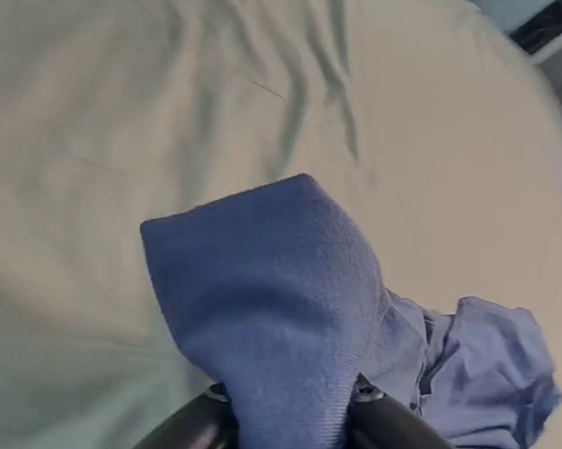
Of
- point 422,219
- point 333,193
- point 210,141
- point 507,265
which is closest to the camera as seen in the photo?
point 210,141

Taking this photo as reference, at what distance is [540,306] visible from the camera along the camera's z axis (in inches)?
19.08

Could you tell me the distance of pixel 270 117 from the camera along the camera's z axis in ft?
1.112

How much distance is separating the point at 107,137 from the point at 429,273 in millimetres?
304

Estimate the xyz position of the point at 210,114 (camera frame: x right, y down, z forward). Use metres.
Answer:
(-0.055, -0.084, 0.304)

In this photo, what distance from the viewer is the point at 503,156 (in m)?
0.608

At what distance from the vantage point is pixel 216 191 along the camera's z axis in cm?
28.0

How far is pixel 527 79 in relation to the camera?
990mm

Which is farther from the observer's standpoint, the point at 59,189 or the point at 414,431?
the point at 59,189

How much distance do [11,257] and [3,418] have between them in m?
0.085

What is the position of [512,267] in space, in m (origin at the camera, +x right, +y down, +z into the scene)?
(0.302, 0.062, 0.478)

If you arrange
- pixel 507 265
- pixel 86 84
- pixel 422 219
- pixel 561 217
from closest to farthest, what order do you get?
pixel 86 84, pixel 422 219, pixel 507 265, pixel 561 217

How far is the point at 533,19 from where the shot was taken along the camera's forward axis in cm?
227.5

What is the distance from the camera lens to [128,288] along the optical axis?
223 mm

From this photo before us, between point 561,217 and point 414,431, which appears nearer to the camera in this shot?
point 414,431

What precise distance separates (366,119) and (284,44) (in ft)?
0.385

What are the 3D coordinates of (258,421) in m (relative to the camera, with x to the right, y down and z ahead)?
(-0.005, 0.043, 0.082)

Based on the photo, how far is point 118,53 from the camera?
0.277 m

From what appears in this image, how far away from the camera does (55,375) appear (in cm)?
18.4

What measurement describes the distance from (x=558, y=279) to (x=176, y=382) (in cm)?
60.4

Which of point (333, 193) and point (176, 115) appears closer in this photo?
point (176, 115)

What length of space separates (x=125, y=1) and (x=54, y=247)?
0.733 feet

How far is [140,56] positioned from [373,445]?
0.304m
